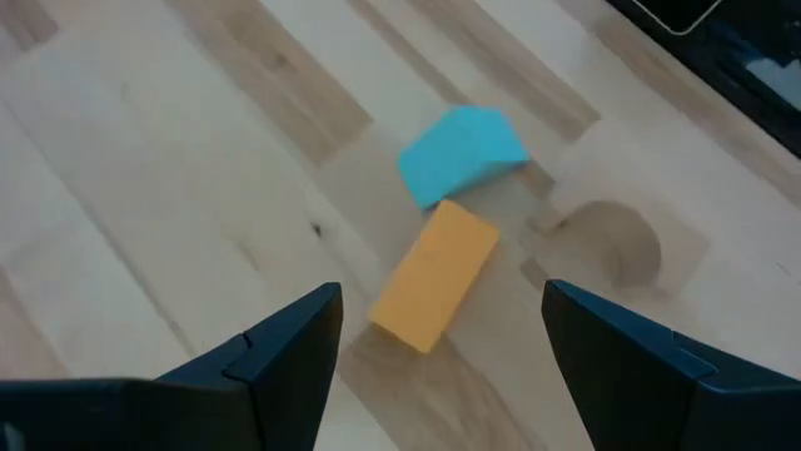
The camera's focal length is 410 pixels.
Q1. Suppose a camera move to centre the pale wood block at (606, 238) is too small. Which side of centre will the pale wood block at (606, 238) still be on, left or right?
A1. right

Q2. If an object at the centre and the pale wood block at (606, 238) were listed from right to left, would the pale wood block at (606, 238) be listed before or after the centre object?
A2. before

